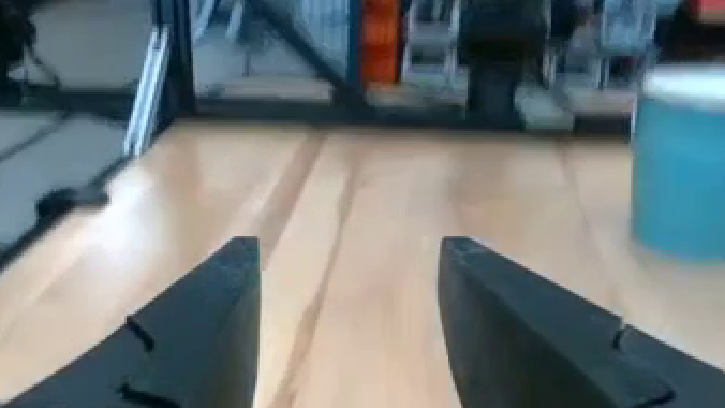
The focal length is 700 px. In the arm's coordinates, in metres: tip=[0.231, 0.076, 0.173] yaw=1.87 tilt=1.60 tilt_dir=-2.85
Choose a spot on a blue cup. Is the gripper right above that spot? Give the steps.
Blue cup: at (713, 112)
Where the gripper would land: below the picture
Offset right in the picture ≈ 0.265 m
Offset up in the picture ≈ 0.325 m
Picture right, in the arm's axes = (cos(yaw), sin(yaw)) = (cos(1.87), sin(1.87)) = (-0.295, 0.956)
Picture up, in the arm's axes = (-sin(yaw), cos(yaw)) = (-0.956, -0.295)
Move = offset right × picture right + offset up × picture up = 0.265 × (-0.295, 0.956) + 0.325 × (-0.956, -0.295) = (-0.389, 0.157) m
New position = tip + move = (0.231, 0.076) + (-0.389, 0.157) = (-0.158, 0.233) m
Distance to move = √((-0.389)² + 0.157²) = 0.419 m
Lined up (within 0.02 m)? 0.419 ≥ 0.02, so no
